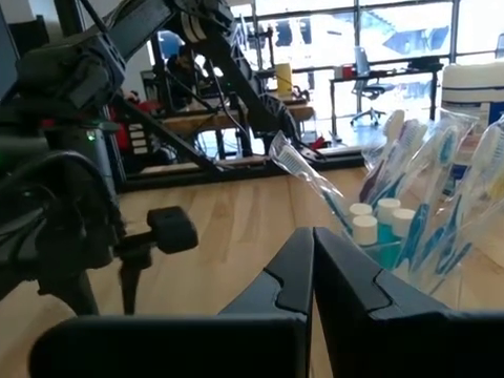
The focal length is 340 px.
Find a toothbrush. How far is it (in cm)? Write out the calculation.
Pixel: (444, 150)
Endpoints: (408, 258), (452, 127)
Span in pixels = √((452 - 408)² + (258 - 127)²) = 138 px
True span ≈ 11.2 cm
Depth = focal length × true span / span in pixels = 340 × 11.2 / 138 = 27.6 cm
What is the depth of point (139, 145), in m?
1.794
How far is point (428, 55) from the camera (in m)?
4.238
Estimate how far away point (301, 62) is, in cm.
437.8
